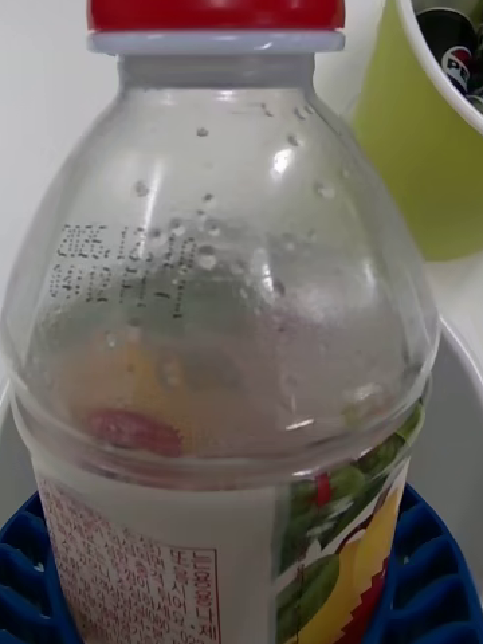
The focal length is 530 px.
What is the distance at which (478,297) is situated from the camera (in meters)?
0.446

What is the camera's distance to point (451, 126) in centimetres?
24.3

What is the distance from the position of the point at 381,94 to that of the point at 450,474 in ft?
0.689

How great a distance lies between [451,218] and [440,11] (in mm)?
140

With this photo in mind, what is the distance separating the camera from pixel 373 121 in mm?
333

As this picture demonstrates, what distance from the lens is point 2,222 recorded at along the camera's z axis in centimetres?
41.2

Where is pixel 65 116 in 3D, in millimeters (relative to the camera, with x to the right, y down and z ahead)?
(-148, -173, 435)

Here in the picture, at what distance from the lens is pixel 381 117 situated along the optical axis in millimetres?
314

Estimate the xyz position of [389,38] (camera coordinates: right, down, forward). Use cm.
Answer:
(7.6, -14.6, 26.7)

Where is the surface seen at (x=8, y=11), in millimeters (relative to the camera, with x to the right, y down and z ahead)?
(-200, -267, 438)

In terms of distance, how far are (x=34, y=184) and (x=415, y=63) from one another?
307 mm

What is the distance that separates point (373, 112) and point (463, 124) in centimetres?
10.5

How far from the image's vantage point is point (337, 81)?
45.5cm

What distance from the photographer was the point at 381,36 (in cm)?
28.9

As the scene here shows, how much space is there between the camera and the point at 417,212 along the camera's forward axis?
35.7 cm

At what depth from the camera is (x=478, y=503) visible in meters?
0.218
